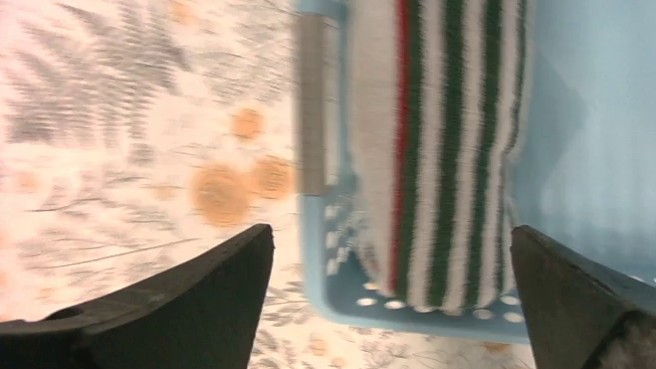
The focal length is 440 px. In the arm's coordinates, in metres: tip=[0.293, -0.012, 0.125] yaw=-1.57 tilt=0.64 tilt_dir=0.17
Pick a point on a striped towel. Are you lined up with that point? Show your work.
Striped towel: at (441, 13)
Spot straight below the gripper: (405, 193)
Gap right in the image ≈ 0.014 m
Gap up in the image ≈ 0.075 m
Image right, in the arm's axes = (cos(yaw), sin(yaw)) = (cos(-1.57), sin(-1.57)) = (0.001, -1.000)
Image up, in the arm's axes = (-sin(yaw), cos(yaw)) = (1.000, 0.001)
Move = gap right × image right + gap up × image up = 0.014 × (0.001, -1.000) + 0.075 × (1.000, 0.001) = (0.075, -0.014) m
Target = tip + move = (0.293, -0.012) + (0.075, -0.014) = (0.368, -0.026) m
Length of the move = √(0.075² + (-0.014)²) = 0.076 m
Lined up (within 0.02 m)? 0.076 ≥ 0.02, so no
